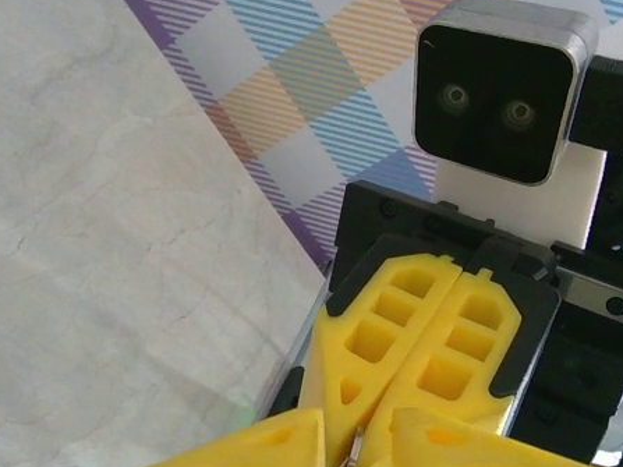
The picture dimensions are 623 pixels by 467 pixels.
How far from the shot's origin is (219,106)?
0.723 m

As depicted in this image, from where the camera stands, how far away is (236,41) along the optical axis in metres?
0.676

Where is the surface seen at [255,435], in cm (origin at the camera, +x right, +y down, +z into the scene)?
(-0.8, 2.9, 7.9)

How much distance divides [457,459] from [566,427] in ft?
0.368

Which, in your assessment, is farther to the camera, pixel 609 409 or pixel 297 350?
pixel 297 350

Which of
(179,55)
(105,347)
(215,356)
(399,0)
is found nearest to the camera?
(105,347)

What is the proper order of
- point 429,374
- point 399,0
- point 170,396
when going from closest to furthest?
point 429,374 → point 170,396 → point 399,0

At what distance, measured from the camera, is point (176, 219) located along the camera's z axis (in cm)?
54.6

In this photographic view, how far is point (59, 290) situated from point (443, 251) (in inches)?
13.54

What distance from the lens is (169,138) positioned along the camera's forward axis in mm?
588

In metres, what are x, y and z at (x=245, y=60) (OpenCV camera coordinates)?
(-0.080, -0.214, 0.684)

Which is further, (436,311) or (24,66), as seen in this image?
(24,66)

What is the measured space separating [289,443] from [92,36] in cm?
57.5

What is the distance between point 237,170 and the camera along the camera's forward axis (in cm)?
66.3

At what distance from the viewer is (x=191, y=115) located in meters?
0.638

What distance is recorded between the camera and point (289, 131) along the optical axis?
71.0cm

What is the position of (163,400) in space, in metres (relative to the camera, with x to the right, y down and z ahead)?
(-0.117, 0.133, 0.445)

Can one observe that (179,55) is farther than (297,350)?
Yes

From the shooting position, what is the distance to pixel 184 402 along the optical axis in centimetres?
46.0

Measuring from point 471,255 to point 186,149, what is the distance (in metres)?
0.489

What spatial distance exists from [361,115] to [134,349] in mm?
386

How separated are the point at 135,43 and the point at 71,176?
21.4 centimetres

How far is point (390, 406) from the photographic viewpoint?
0.114m
